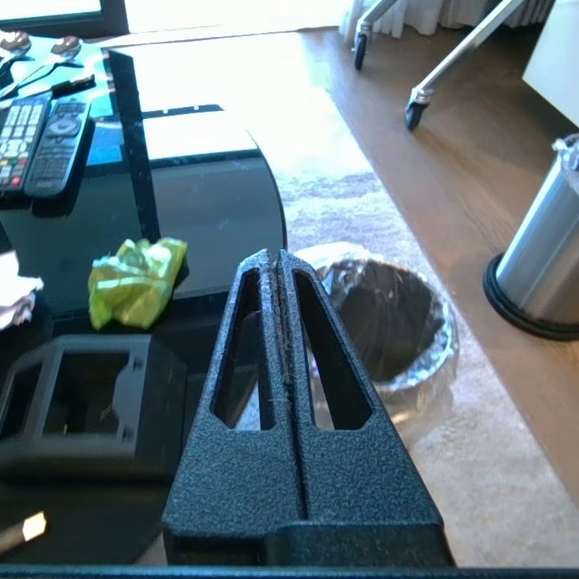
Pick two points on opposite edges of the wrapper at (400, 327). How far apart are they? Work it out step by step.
Real size ≈ 22.5 cm
Endpoints: (351, 243), (440, 397)
Size in the image = sqrt((440 - 351)^2 + (397 - 243)^2) = 178 px
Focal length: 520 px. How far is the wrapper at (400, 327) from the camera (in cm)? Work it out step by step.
Depth = focal length * real size / size in the image = 520 * 22.5 / 178 = 65.7 cm
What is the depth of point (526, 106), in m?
1.52
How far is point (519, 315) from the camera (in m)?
1.00
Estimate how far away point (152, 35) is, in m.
1.87
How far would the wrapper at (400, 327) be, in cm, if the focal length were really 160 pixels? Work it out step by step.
Depth = focal length * real size / size in the image = 160 * 22.5 / 178 = 20.2 cm
